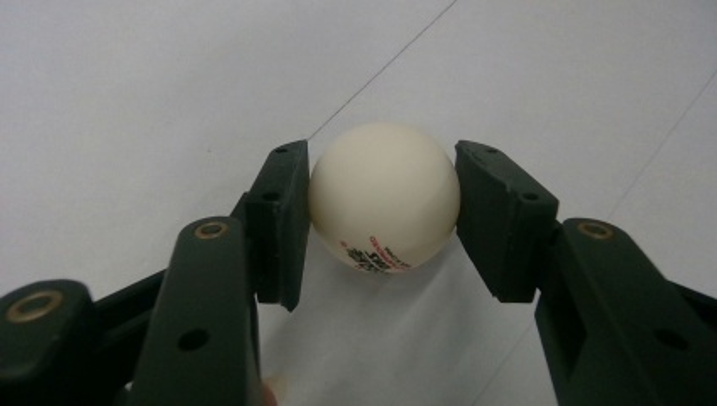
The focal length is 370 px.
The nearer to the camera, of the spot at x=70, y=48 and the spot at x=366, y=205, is the spot at x=366, y=205.
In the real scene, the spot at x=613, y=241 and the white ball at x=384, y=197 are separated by 5 cm, point to point.
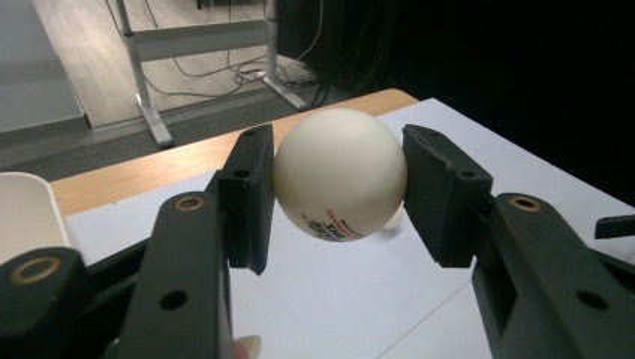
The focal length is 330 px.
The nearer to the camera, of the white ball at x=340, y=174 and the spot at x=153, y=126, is the white ball at x=340, y=174.
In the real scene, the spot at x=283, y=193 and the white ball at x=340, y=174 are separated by 2 cm, point to point.
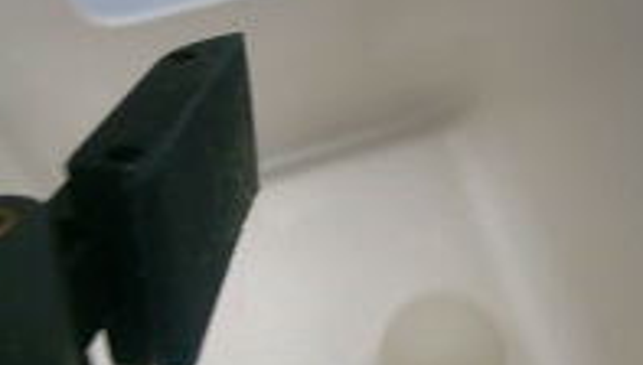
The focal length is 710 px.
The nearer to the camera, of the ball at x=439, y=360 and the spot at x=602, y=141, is the spot at x=602, y=141.
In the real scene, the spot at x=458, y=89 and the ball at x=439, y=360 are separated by 10 cm, point to point.
